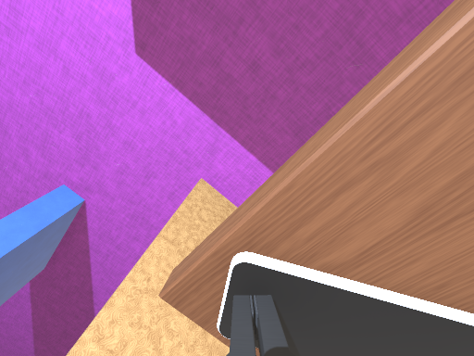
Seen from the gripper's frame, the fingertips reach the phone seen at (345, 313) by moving 5.4 cm to the right, 0.5 cm down and 0.0 cm back.
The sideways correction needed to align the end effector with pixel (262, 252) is 0.6 cm to the right.
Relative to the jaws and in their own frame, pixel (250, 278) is 0.1 cm to the left, 1.4 cm up and 0.7 cm forward.
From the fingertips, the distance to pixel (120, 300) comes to 41.3 cm.
